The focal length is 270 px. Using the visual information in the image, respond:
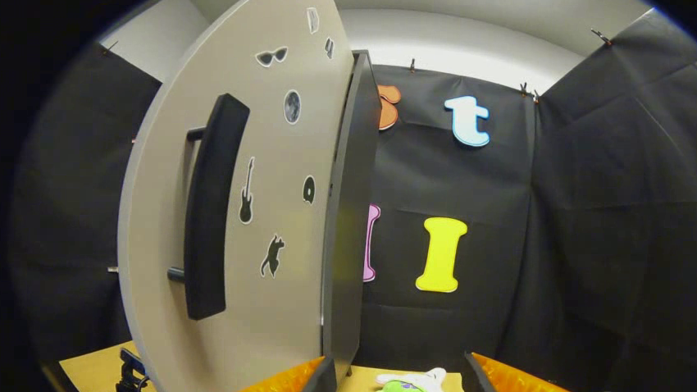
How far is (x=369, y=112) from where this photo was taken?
1.939ft

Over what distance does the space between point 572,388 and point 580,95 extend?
1.078 m

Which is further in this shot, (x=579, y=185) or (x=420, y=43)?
(x=420, y=43)

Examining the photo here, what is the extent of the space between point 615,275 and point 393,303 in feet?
2.449

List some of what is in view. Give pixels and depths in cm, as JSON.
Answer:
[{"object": "door", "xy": [255, 210], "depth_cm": 22.1}, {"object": "long dark handle", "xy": [210, 210], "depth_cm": 12.4}]

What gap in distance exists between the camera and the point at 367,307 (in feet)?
2.864

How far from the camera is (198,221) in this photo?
115 millimetres

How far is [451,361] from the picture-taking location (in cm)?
81.8

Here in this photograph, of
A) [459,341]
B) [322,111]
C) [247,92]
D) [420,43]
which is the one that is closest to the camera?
[247,92]

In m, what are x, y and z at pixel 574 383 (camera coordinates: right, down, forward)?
(0.617, 0.572, 0.340)

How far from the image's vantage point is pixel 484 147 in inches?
35.35

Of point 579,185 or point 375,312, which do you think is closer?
point 579,185

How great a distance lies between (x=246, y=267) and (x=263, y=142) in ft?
0.406

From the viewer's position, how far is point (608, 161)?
456 millimetres

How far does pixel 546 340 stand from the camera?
549 mm

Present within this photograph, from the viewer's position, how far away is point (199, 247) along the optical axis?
0.115 metres

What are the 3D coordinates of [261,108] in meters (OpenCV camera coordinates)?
(-0.078, -0.090, 0.216)

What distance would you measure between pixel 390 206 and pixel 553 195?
0.591m
